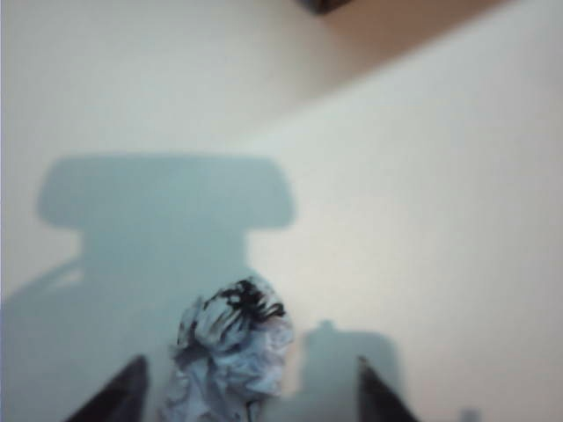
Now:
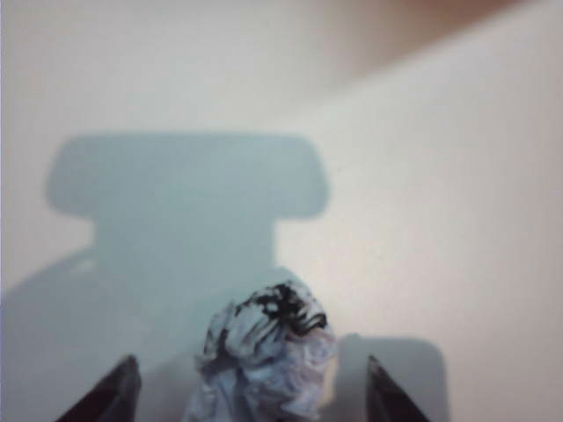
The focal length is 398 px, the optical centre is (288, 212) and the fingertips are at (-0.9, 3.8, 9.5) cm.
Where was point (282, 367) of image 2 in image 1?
[246, 352]
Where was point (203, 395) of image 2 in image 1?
[177, 379]
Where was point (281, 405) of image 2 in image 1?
[246, 385]
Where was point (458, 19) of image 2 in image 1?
[397, 47]
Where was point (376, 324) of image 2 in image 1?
[335, 315]
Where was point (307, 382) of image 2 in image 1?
[269, 365]
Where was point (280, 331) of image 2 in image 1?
[243, 321]
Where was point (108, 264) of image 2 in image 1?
[94, 271]
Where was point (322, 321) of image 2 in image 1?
[279, 310]
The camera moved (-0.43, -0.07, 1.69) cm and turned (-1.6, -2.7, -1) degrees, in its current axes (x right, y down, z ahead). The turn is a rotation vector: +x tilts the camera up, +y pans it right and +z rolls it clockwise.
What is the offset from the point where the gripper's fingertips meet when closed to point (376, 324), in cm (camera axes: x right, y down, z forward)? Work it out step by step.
Match in image 1: (335, 315)
Lens distortion: small
Corrected for the turn = (335, 315) rotated by (1.6, 2.7, 1) degrees = (352, 305)
Parallax in x = 352 - 376 = -24 px
Pixels from centre = 352 - 288 = 64 px
Depth = (focal length × move right - pixels from centre × move ahead) / parallax = (398 × (-0.43) - 64 × 1.69) / (-24) = (-171.14 - 108.16) / (-24) = -279.3 / (-24) = 11.6 cm
Right of the camera = (x - centre x) × depth / focal length = (376 - 288) × 11.6 / 398 = 2.6 cm
Down from the camera = (y - centre y) × depth / focal length = (324 - 212) × 11.6 / 398 = 3.3 cm
Offset = (right, down, depth) - fingertips = (2.6, 3.3, 11.6) - (-0.9, 3.8, 9.5) = (3.5, -0.5, 2.1) cm
Would the fingertips close on that exact spot? no
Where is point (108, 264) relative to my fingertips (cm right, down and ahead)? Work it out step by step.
Match in image 1: (94, 271)
Lens distortion: small
Corrected for the turn = (94, 271) rotated by (1.6, 2.7, 1) degrees = (116, 255)
Parallax in y = 255 - 264 = -9 px, too small to triangulate
Depth by eye ≈ 12.4 cm
Right of the camera = (x - centre x) × depth / focal length = (108 - 288) × 12.4 / 398 = -5.6 cm
Down from the camera = (y - centre y) × depth / focal length = (264 - 212) × 12.4 / 398 = 1.6 cm
Offset = (right, down, depth) - fingertips = (-5.6, 1.6, 12.4) - (-0.9, 3.8, 9.5) = (-4.7, -2.2, 2.9) cm
Would the fingertips close on that exact spot? no
